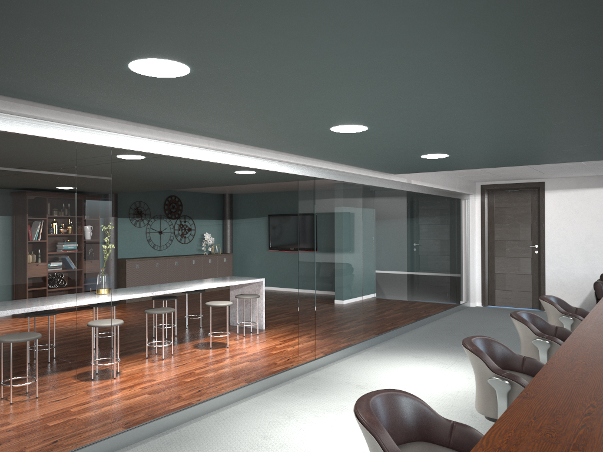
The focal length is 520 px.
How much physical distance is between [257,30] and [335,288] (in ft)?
12.9

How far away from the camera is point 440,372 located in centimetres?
496

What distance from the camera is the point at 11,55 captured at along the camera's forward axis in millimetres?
1988

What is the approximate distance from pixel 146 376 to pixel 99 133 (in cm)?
262

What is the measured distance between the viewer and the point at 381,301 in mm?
6337

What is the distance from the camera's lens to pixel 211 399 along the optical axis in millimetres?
3923

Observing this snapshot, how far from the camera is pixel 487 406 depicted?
8.76ft

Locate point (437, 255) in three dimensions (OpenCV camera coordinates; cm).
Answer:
(205, 44, 791)

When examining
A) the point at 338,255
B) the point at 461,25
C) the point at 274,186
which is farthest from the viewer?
the point at 274,186

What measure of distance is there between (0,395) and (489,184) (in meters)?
8.21

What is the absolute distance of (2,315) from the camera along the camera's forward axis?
269 cm

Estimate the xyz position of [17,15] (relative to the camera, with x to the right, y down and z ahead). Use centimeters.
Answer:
(-88, -65, 162)

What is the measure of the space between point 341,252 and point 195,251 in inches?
269

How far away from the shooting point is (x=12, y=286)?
2.74 metres

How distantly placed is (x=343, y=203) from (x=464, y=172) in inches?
112

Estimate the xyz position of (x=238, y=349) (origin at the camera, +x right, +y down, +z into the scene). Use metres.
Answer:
(-0.72, 1.41, 5.97)

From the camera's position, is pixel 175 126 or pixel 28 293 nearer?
pixel 28 293

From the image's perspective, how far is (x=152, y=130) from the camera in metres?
3.38

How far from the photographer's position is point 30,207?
2815 millimetres

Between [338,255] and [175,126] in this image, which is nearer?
[175,126]

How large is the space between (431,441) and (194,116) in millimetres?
2155

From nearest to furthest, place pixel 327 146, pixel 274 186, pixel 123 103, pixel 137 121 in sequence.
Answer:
1. pixel 123 103
2. pixel 137 121
3. pixel 327 146
4. pixel 274 186

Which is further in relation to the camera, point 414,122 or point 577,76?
point 414,122
